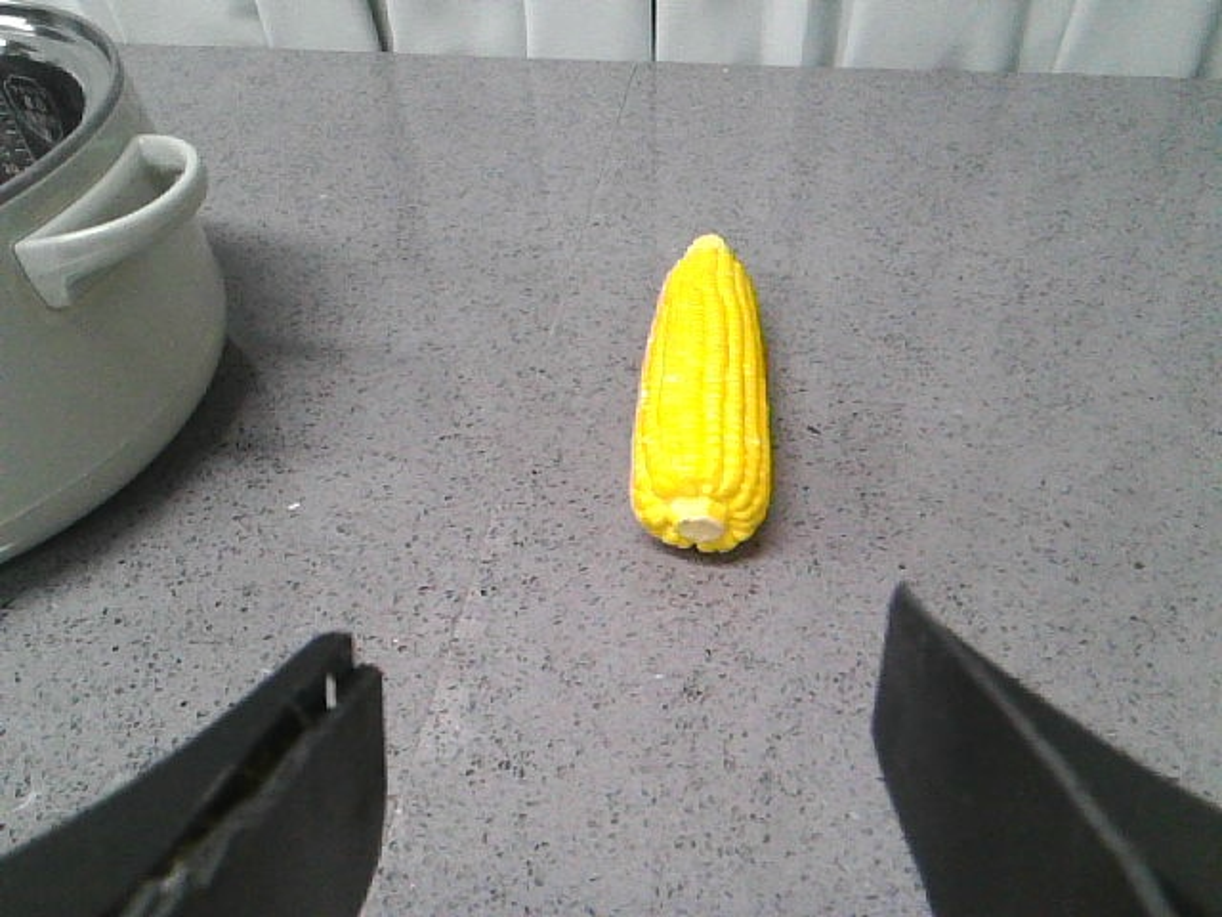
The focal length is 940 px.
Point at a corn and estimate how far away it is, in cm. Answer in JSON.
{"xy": [701, 453], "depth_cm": 32.7}
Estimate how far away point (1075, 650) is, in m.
0.317
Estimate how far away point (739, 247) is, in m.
0.499
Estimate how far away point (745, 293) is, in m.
0.407
